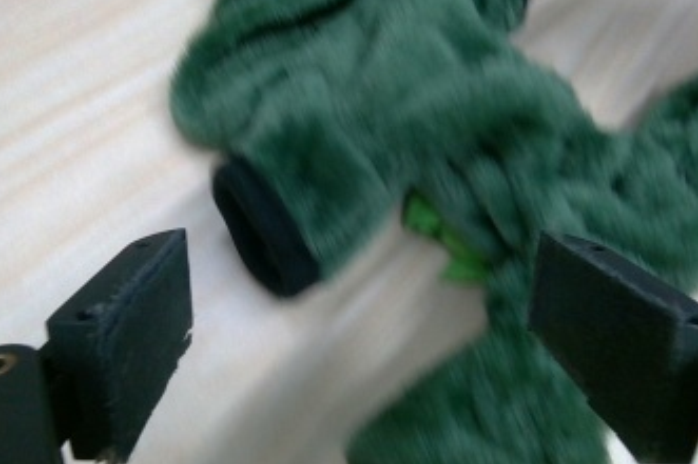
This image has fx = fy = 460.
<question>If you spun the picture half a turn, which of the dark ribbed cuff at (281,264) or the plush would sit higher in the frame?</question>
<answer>the dark ribbed cuff</answer>
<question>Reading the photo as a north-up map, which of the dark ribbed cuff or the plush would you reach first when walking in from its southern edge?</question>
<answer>the dark ribbed cuff</answer>
